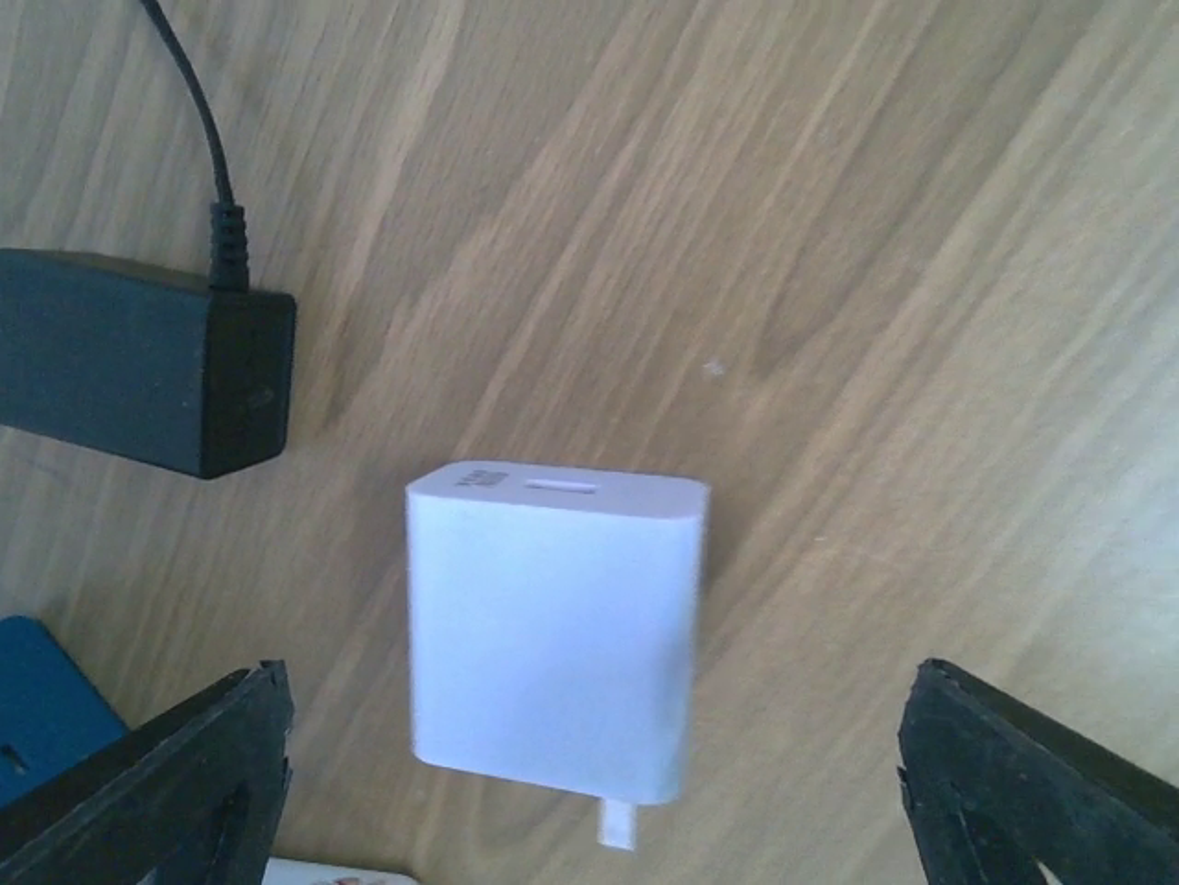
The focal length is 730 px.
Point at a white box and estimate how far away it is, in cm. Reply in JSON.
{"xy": [555, 576], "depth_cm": 11.5}
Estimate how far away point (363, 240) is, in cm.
14.2
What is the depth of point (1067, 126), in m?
0.11
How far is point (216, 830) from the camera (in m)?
0.08
